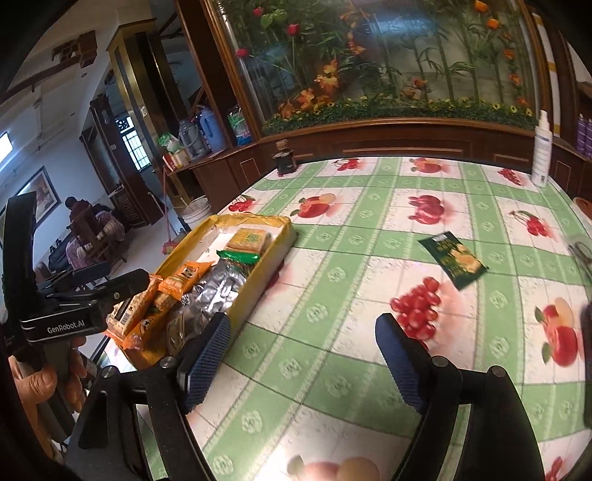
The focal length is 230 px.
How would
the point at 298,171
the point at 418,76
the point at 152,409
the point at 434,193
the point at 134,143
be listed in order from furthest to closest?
1. the point at 134,143
2. the point at 418,76
3. the point at 298,171
4. the point at 434,193
5. the point at 152,409

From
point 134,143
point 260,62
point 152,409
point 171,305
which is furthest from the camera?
point 134,143

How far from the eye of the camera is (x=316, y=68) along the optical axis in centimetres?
92.8

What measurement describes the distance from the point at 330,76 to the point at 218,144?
0.945m

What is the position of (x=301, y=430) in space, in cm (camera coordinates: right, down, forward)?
(0.0, 14.9, 15.2)

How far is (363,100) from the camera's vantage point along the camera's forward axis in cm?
99.2

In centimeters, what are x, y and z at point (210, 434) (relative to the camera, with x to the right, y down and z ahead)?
(-9.0, 17.6, 15.8)

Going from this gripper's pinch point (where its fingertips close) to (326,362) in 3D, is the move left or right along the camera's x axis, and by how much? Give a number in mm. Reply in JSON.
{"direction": "right", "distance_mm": 22}

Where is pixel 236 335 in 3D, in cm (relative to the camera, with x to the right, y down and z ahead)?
(-7.6, 9.4, 24.7)

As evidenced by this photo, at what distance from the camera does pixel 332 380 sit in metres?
0.182

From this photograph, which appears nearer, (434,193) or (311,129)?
(434,193)

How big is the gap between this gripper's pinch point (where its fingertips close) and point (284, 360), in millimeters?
107

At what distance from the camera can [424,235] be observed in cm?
28.0

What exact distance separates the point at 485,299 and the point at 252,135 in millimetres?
1522

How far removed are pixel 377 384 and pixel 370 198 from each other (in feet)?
1.023

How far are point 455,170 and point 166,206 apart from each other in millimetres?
2887

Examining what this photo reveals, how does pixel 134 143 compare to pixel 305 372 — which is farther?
pixel 134 143

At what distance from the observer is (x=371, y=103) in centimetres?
97.9

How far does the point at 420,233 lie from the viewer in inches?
11.32

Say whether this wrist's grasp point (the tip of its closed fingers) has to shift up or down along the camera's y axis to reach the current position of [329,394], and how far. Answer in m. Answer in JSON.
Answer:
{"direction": "down", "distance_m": 0.085}

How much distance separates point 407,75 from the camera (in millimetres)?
787

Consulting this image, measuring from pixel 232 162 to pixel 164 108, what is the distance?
113.3cm

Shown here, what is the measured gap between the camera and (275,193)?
1.716 feet

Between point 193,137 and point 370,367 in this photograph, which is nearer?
point 370,367

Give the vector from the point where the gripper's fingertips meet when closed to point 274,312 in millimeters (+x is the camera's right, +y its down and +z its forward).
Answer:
(-34, 31, 131)

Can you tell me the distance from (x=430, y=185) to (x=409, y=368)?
1.315 ft

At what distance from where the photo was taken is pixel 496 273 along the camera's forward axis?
0.650 feet
